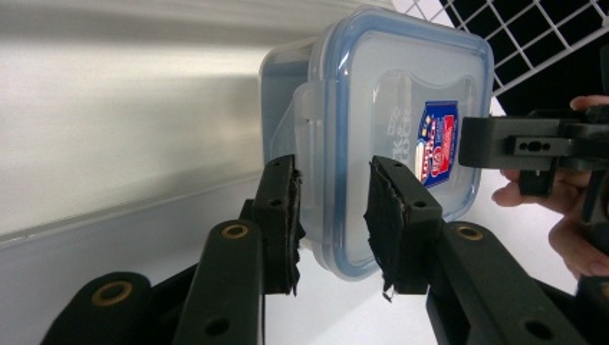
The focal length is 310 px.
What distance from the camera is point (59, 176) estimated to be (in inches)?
4.42

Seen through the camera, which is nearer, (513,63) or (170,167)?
(170,167)

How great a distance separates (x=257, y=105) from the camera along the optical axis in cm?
17.8

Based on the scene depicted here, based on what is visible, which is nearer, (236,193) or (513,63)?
(236,193)

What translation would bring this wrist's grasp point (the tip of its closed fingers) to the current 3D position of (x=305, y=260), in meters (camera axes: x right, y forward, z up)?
(-0.010, 0.059, -0.042)

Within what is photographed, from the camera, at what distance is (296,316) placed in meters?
0.16

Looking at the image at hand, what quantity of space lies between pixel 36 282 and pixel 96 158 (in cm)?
4.8

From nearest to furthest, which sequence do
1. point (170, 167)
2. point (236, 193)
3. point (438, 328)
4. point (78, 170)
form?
point (438, 328), point (78, 170), point (170, 167), point (236, 193)

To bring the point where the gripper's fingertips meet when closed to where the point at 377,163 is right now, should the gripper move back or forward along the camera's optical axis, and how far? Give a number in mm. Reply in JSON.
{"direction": "back", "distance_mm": 19}

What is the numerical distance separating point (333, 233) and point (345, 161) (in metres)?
0.02

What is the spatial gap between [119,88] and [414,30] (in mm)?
123

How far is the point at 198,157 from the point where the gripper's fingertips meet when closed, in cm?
7.0

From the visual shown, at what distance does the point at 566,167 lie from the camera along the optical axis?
0.489ft

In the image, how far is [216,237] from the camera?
6.6 centimetres

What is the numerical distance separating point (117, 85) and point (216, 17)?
0.258ft

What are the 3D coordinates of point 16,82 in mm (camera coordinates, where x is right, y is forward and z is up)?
(-107, 115, 33)

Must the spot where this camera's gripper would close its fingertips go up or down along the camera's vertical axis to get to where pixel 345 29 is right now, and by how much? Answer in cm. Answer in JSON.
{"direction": "up", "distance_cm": 4.5}

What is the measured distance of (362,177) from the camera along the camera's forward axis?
0.10 metres

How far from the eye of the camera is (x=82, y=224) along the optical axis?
0.397 ft

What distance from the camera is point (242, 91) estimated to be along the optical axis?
0.17 metres

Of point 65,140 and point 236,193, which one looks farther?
point 236,193

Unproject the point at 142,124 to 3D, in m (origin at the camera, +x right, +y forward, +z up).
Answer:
(-0.071, 0.137, 0.021)

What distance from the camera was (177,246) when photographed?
0.454ft

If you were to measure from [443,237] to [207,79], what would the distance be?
0.14m

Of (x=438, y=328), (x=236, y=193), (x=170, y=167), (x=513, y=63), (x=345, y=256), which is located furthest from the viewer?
(x=513, y=63)

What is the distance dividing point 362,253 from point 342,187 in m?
0.03

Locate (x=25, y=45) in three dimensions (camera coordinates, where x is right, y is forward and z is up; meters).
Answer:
(-0.110, 0.122, 0.050)
